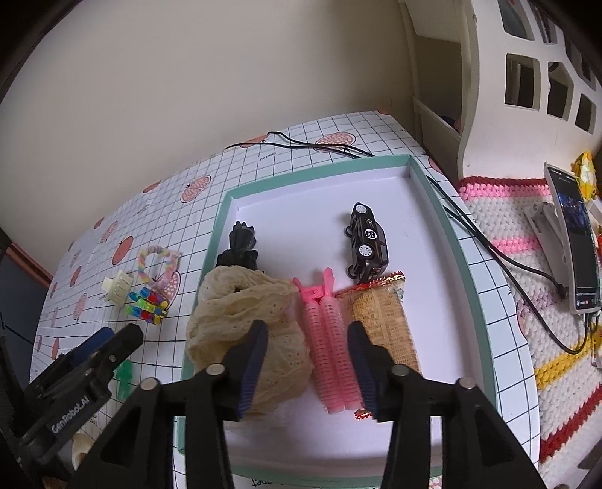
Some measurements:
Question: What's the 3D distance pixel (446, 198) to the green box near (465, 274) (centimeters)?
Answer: approximately 11.2 centimeters

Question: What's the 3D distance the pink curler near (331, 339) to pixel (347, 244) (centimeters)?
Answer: approximately 9.6 centimeters

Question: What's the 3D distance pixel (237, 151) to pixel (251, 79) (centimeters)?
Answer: approximately 15.7 centimeters

